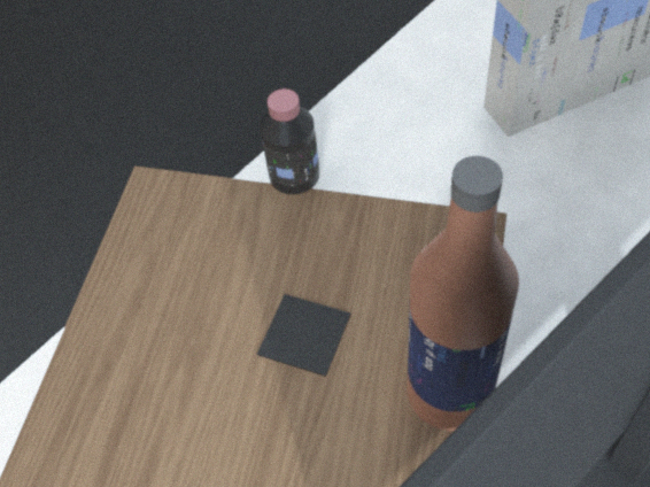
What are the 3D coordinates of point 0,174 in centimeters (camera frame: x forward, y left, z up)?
(181.5, 69.7, 14.9)

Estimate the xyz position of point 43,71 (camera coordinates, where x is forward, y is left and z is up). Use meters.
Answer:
(1.989, 0.663, 0.404)

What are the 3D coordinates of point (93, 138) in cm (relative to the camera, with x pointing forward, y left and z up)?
(185.6, 50.8, 23.1)

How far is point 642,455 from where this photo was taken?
641 mm

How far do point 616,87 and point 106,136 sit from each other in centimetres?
122.7

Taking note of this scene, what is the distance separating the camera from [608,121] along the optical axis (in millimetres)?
913

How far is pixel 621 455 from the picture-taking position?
2.185ft

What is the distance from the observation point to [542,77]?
0.855 meters

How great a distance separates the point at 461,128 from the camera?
922mm

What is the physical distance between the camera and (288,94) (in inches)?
31.97

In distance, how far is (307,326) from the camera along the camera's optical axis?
791 millimetres

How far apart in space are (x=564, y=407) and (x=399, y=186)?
1.806ft

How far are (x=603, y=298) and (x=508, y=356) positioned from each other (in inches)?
19.30

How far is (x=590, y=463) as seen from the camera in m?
0.597

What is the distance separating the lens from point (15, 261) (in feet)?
5.516
